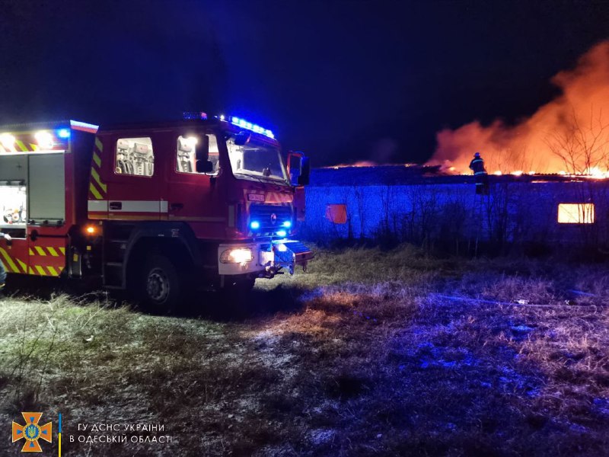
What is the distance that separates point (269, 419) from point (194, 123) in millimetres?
4223

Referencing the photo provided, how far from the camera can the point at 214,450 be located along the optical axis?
2.81 m

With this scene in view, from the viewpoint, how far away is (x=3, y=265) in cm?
651

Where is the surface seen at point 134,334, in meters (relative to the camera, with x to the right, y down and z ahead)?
(-2.21, 1.38, 5.25)

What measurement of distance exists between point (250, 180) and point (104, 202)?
2.46m

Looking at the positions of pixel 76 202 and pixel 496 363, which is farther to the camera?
pixel 76 202

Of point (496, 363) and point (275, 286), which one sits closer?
point (496, 363)

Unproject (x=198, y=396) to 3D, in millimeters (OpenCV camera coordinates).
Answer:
(-940, 1485, 3572)

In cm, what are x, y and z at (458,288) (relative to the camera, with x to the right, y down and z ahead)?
(309, 120, 809)

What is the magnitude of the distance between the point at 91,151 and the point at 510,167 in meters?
13.9

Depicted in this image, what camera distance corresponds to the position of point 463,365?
4281mm

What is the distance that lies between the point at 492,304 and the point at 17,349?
6.77 metres

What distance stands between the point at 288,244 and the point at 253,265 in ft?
2.82

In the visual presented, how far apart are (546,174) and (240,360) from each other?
13569 mm

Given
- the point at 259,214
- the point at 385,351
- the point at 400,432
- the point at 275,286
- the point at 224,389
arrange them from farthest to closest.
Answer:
1. the point at 275,286
2. the point at 259,214
3. the point at 385,351
4. the point at 224,389
5. the point at 400,432

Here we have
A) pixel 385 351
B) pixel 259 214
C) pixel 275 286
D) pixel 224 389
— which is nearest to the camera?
pixel 224 389

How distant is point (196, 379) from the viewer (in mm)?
3906

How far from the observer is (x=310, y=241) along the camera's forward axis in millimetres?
15750

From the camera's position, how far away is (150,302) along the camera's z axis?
635 centimetres

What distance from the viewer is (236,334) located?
17.4ft

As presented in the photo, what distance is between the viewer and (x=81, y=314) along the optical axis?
5.82 metres

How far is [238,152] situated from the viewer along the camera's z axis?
6.08 meters
